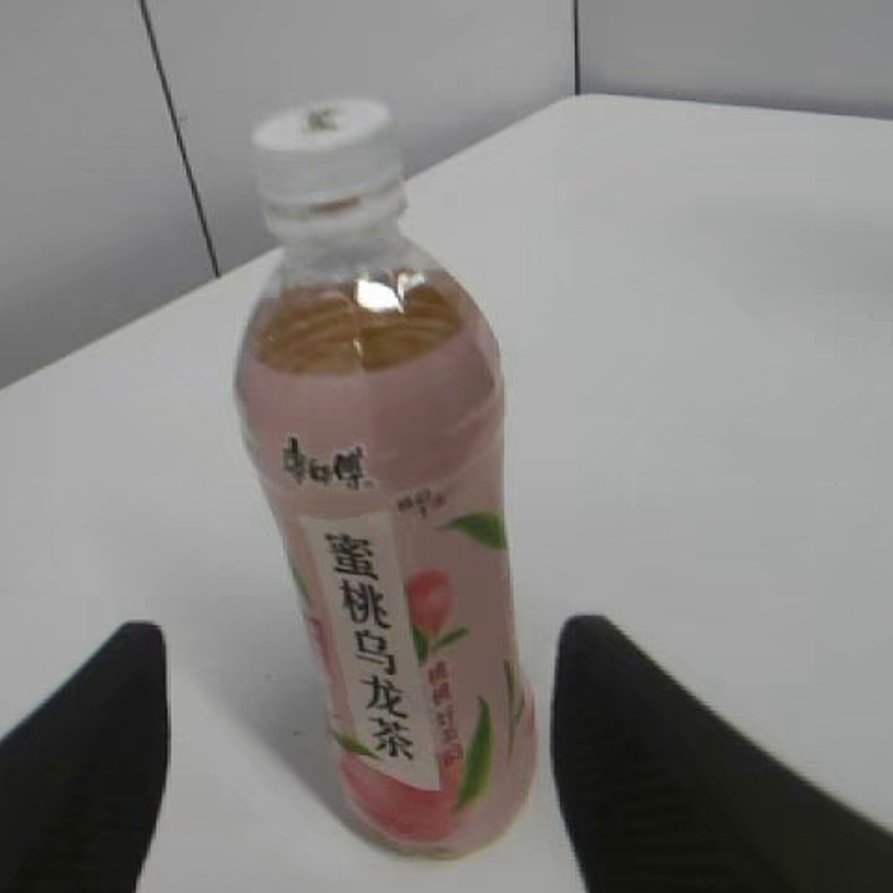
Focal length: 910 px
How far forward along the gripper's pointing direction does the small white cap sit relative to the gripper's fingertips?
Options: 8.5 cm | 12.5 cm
8.5 cm
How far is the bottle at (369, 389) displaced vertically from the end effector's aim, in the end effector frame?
1.1 cm up
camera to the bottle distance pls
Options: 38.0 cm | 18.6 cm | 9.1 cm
18.6 cm
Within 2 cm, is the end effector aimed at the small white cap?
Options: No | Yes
No
